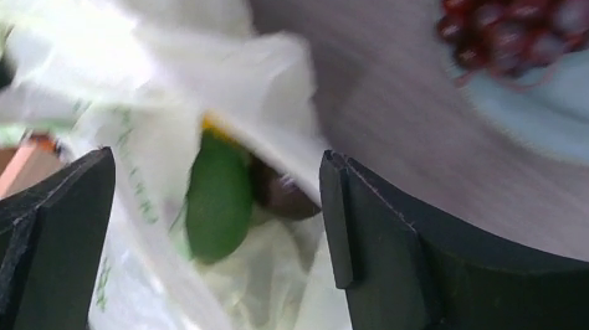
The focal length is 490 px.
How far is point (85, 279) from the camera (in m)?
0.12
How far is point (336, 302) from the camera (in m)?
0.29
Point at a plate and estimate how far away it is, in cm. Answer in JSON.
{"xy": [566, 117], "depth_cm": 29.9}
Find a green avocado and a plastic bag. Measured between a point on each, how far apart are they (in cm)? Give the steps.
Green avocado: pixel (220, 189), depth ≈ 31.8 cm
Plastic bag: pixel (121, 57), depth ≈ 21.9 cm
Difference in the image plane ≈ 8.7 cm
Depth difference = 31.8 − 21.9 = 9.9 cm
Distance = √(difference in the image plane² + depth difference²) = √(8.7² + 9.9²) = 13.2 cm
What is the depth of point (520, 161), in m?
0.32
